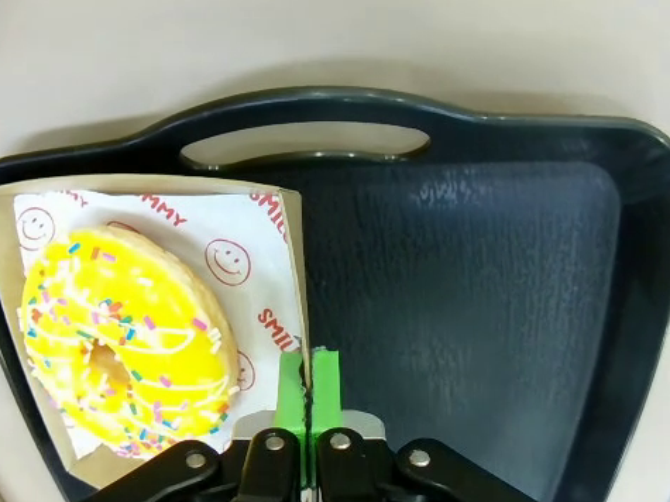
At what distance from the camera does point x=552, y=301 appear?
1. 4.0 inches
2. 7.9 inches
2. 7.9 inches
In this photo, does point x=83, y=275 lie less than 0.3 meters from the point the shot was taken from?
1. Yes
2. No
1. Yes
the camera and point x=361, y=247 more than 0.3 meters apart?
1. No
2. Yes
1. No
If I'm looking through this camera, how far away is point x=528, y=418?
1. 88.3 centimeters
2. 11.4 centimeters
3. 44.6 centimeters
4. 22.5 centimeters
4. 22.5 centimeters
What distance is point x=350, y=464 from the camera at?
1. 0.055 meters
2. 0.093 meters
2. 0.093 meters
